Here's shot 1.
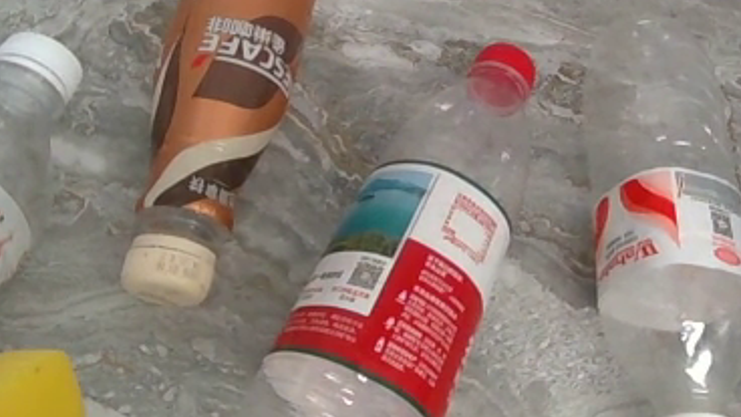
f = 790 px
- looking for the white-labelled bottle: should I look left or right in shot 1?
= right
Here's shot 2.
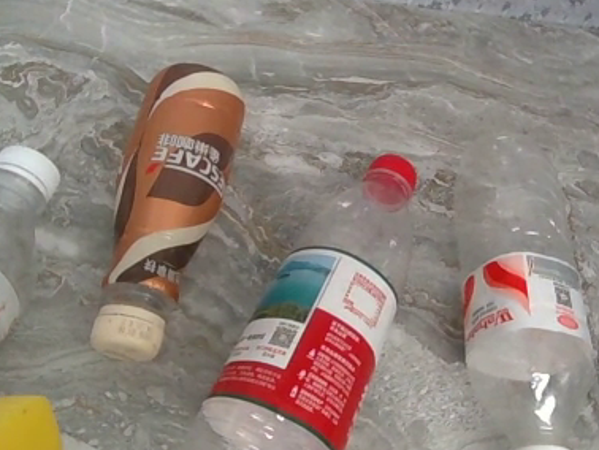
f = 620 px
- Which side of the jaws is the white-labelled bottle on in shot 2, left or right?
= right
